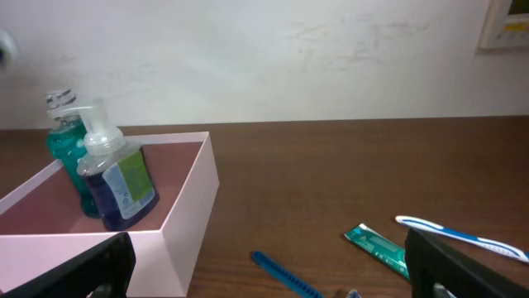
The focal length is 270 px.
In gripper coordinates, the offset from the fingertips to the toothbrush @ (502, 248) is 24.7 centimeters to the right, 13.7 centimeters down and 13.7 centimeters forward.
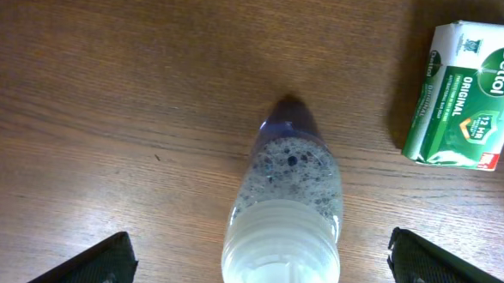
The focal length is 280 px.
In gripper coordinates, the offset from the fingertips to the green pack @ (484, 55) is 12.7 centimeters to the right, 5.0 centimeters up and 9.5 centimeters forward.
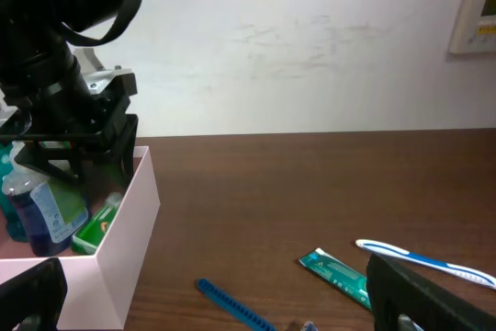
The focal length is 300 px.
In gripper coordinates, the offset from the fingertips to the toothbrush @ (472, 275) is 24.6 centimeters to the right, 13.7 centimeters down and 13.8 centimeters forward.
